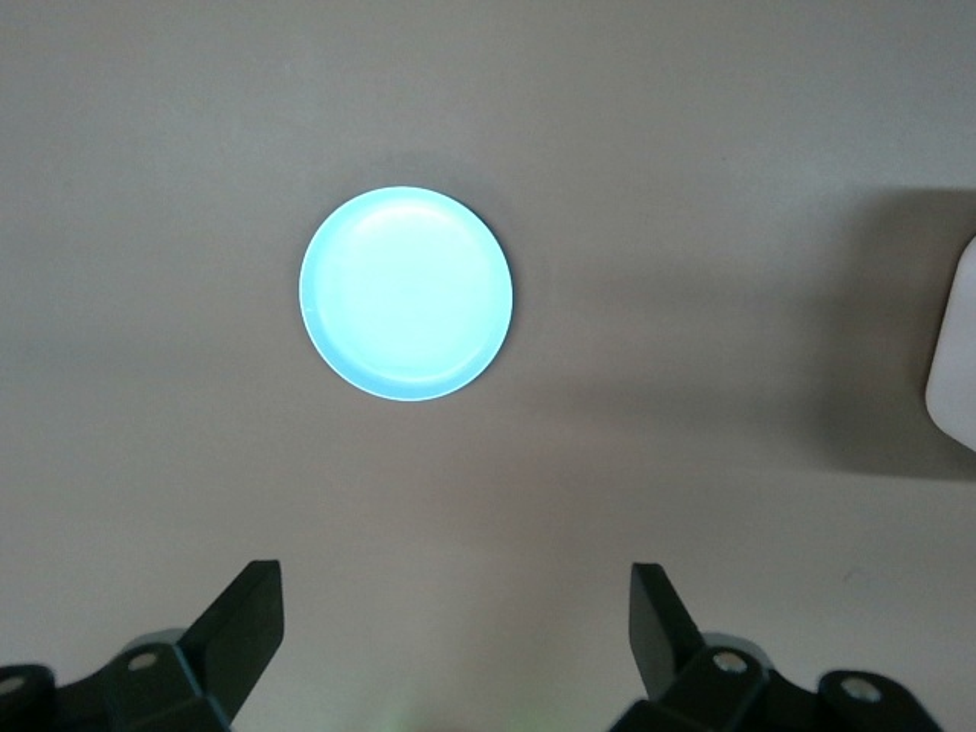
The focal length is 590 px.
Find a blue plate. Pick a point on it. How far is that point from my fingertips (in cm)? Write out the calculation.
Where the fingertips would meet: pixel (455, 595), depth ≈ 16.4 cm
Blue plate: pixel (407, 295), depth ≈ 52.0 cm
Ahead = object depth − fingertip depth = 52.0 − 16.4 = 35.6 cm
Right of the fingertips ≈ -6.4 cm
Down from the fingertips ≈ -13.0 cm
Distance = √(ahead² + right² + down²) = √(35.6² + (-6.4)² + (-13.0)²) = 38.4 cm
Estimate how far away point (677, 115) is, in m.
0.477
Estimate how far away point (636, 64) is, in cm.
46.9
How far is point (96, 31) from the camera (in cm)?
48.0
